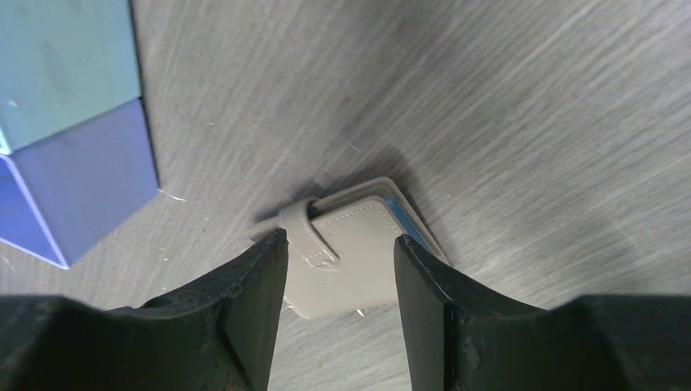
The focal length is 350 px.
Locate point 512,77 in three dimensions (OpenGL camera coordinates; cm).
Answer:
(6.4, 4.6, -13.5)

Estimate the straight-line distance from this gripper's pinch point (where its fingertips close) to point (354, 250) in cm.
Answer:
3.7

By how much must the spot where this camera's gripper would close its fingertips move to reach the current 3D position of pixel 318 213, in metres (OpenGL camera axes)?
(-0.012, 0.009, -0.033)

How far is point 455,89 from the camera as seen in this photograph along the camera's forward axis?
0.471 feet

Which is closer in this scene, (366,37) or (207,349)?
(207,349)

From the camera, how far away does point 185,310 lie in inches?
2.39

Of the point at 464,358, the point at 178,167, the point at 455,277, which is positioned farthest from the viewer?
the point at 178,167

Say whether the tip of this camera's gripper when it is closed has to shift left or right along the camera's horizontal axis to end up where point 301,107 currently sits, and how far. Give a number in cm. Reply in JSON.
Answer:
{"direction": "left", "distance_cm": 1.9}

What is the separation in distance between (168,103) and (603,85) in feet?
0.673

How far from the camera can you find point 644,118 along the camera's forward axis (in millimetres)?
128

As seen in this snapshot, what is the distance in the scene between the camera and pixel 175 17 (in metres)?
0.165

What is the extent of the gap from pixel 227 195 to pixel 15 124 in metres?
0.104

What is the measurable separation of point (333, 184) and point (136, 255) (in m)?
0.213

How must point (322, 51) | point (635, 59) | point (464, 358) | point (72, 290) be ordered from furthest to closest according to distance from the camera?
point (72, 290)
point (322, 51)
point (635, 59)
point (464, 358)

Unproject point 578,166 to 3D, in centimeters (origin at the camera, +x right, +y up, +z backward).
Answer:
(9.6, 1.3, -14.5)

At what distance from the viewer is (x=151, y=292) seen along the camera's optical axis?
1.081 ft

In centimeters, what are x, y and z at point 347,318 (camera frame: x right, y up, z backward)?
(0.0, -8.8, -25.5)

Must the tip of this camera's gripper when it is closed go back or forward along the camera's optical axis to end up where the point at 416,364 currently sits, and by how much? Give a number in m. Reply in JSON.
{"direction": "back", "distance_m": 0.050}

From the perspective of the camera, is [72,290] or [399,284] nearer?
[399,284]

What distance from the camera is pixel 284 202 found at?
21.0cm

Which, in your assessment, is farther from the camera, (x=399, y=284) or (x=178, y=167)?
(x=178, y=167)

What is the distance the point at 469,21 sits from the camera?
0.422ft

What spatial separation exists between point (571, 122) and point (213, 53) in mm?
161

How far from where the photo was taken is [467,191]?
16.8cm

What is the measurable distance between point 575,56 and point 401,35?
6.3 centimetres

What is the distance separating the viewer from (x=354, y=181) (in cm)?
18.5

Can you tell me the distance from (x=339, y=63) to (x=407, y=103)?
3.4 cm
